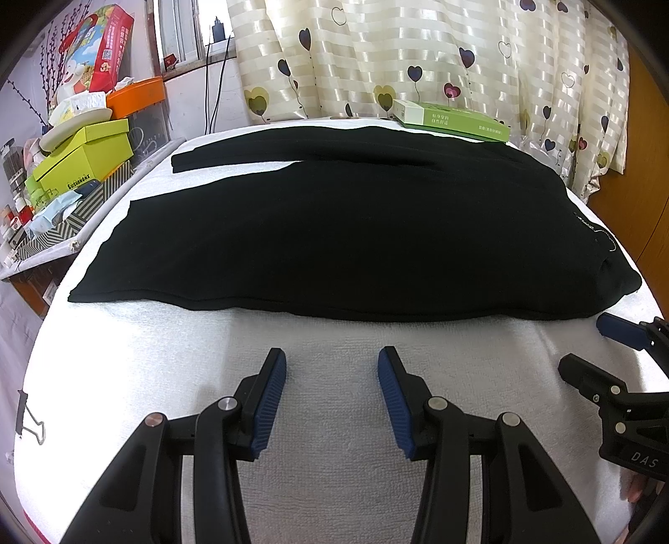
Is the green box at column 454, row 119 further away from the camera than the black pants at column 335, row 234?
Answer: Yes.
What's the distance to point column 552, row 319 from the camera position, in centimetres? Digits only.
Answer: 12.9
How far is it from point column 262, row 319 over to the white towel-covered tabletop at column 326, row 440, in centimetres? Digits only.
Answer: 7.5
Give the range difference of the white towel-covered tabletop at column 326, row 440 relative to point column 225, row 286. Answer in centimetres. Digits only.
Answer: -4.9
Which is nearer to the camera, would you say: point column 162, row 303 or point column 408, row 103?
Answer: point column 162, row 303
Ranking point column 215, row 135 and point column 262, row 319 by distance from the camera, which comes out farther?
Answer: point column 215, row 135
